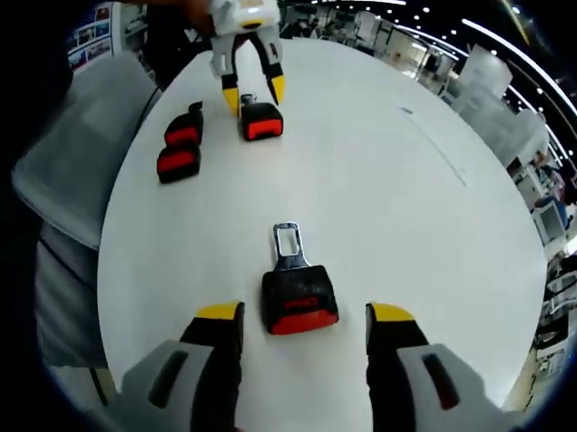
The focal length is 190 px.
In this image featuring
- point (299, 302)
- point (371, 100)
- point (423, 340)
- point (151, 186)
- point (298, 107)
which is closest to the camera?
point (423, 340)

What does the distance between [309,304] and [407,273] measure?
0.378 feet

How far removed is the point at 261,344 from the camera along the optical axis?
0.12 meters

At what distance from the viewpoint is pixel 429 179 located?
0.24 m

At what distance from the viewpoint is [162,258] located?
0.15m

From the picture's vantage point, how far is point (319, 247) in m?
0.17

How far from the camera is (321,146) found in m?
0.24

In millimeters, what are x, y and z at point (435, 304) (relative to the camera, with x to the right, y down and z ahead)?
(155, 94, 143)

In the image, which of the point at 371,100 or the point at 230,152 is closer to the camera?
the point at 230,152

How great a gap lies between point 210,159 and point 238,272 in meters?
0.14

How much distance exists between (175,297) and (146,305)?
0.04 meters

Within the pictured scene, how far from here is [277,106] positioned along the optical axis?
296 mm

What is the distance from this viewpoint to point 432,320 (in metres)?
0.13

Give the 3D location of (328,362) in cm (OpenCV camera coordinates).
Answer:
(3.1, 11.8, 11.8)

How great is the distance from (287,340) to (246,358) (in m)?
0.04

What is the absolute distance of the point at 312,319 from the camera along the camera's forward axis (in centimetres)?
11.6

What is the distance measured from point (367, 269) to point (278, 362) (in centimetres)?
11.4

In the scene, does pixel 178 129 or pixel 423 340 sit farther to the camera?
pixel 178 129

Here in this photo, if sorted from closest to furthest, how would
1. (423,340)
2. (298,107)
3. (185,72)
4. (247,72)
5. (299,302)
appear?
(423,340) < (299,302) < (298,107) < (247,72) < (185,72)

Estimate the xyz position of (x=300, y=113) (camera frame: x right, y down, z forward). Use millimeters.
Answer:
(19, -171, 287)

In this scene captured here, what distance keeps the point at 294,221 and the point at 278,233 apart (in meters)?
0.02

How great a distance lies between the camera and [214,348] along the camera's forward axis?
0.199 feet

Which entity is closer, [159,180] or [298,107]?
[159,180]
